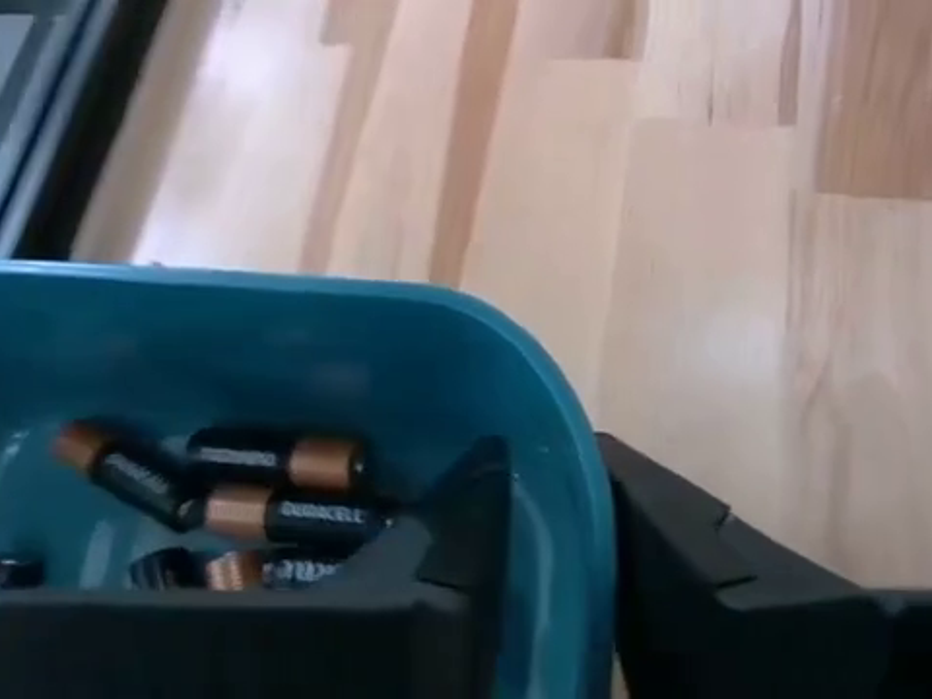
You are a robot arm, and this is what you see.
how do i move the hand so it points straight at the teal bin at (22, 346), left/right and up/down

4.6 inches to the left, 0.3 inches up

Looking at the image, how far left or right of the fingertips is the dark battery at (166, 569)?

3.7 inches to the left

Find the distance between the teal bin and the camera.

Roughly 5.6 inches

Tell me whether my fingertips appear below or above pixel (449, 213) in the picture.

Below

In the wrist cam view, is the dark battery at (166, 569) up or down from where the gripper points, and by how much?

2.0 inches down

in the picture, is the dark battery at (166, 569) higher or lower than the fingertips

Lower

